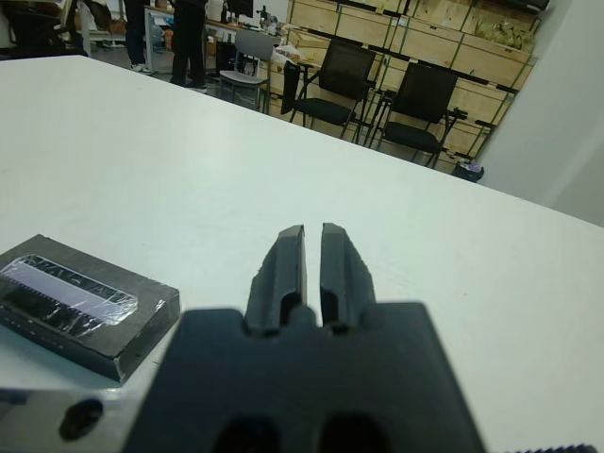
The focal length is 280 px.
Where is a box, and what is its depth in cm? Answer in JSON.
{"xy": [91, 332], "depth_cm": 15.5}
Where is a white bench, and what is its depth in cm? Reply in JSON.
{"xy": [472, 263], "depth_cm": 34.0}
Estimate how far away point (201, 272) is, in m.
0.236
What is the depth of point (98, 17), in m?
1.880
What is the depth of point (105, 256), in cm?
22.6
